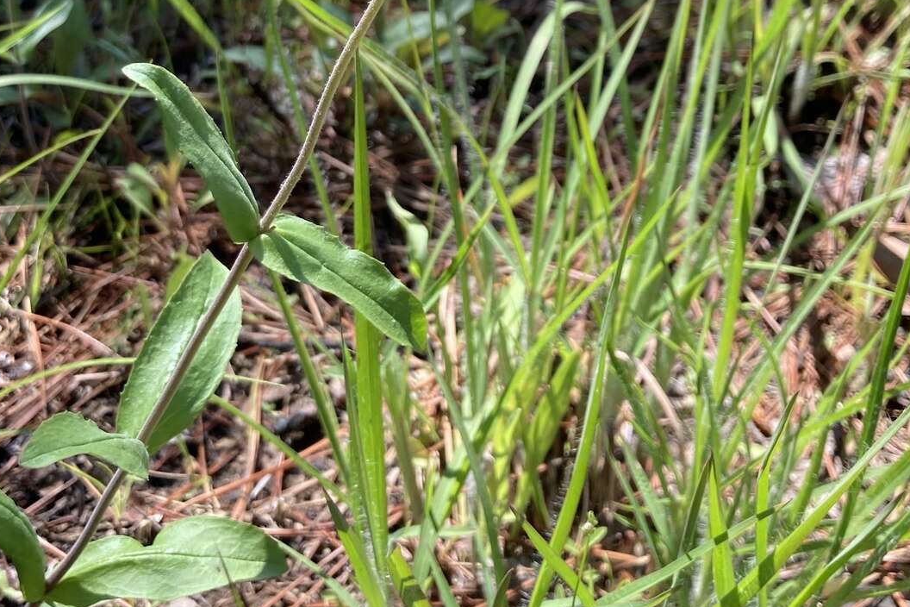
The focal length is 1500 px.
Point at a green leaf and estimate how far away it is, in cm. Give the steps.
Location: (171, 562)
Opposite edges: (57, 583), (279, 546)
Size in the image = sqrt((279 - 57)^2 + (583 - 546)^2) = 225 px
Real size ≈ 5.2 cm
Depth = focal length * real size / size in the image = 1500 * 5.2 / 225 = 34.7 cm
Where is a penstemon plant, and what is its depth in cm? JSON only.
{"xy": [297, 239], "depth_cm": 34.2}
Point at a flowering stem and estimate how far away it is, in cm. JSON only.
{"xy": [306, 150], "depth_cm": 32.6}
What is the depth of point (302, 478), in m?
0.470
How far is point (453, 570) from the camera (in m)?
0.434
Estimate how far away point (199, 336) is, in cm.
34.1
